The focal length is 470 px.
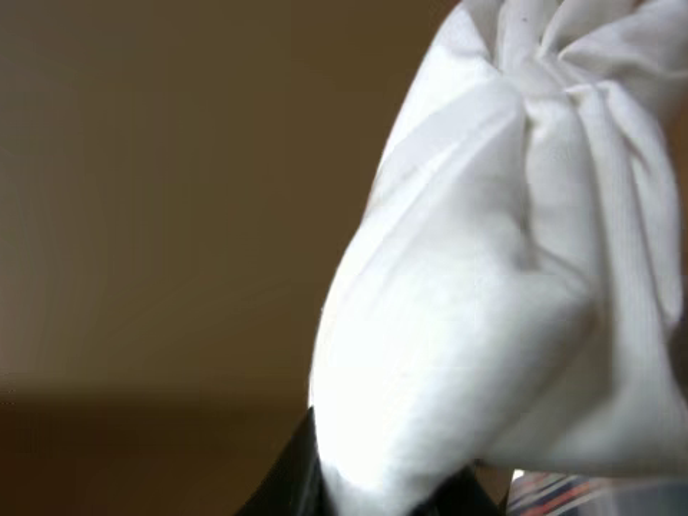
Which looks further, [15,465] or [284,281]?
[15,465]

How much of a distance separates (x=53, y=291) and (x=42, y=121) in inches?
12.42

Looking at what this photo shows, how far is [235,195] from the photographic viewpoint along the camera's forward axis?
53.4 centimetres

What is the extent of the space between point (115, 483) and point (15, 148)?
0.672 meters

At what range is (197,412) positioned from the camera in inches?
38.50

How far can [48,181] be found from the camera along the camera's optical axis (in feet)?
1.715

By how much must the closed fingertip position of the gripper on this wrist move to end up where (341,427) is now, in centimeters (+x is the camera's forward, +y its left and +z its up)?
(-2.3, 0.7, 0.8)

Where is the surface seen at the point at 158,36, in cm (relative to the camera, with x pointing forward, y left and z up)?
(39.2, 15.2, 18.3)

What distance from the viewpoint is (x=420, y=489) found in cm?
6.2

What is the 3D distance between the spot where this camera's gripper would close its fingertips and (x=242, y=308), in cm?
64.3

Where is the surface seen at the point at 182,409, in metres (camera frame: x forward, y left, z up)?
(0.978, 0.328, -0.310)

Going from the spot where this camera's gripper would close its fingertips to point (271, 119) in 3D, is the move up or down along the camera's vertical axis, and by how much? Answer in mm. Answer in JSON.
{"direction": "up", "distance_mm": 168}

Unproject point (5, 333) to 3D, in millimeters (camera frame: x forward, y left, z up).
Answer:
(783, 542, -121)

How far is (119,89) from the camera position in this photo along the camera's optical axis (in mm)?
433

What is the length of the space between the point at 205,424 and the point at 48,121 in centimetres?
69.1

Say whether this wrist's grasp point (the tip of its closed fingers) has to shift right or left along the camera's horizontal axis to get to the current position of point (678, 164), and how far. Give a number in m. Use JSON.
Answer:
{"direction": "right", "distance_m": 0.268}

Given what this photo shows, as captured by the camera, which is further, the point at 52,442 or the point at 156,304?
the point at 52,442

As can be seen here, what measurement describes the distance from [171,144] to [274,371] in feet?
1.705

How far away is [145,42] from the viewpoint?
1.302ft

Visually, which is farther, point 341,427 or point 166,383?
point 166,383

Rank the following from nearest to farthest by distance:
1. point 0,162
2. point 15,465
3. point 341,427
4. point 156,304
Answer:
point 341,427
point 0,162
point 156,304
point 15,465

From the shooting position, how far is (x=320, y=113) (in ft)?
1.466

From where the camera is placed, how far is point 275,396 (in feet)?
3.186

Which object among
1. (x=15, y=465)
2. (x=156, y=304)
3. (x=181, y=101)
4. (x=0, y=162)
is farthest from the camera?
(x=15, y=465)

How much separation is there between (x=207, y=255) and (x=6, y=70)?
10.94 inches

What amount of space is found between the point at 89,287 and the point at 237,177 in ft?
1.048

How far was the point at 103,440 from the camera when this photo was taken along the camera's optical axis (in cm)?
92.9
